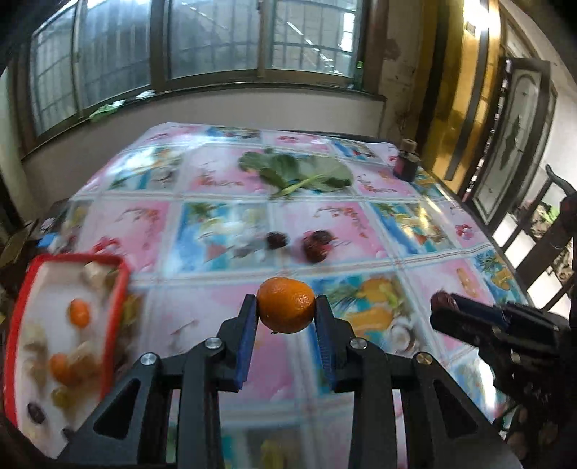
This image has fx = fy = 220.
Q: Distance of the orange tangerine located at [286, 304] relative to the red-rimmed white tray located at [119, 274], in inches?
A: roughly 7.6 inches
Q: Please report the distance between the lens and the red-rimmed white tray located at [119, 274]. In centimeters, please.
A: Estimated at 18.8 centimeters.
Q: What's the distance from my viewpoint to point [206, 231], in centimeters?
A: It's roughly 28.2 centimeters from the lens.
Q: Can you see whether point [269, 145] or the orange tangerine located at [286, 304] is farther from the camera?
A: Point [269, 145].
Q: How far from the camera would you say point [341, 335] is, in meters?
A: 0.085 meters or so.
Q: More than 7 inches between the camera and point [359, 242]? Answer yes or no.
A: yes
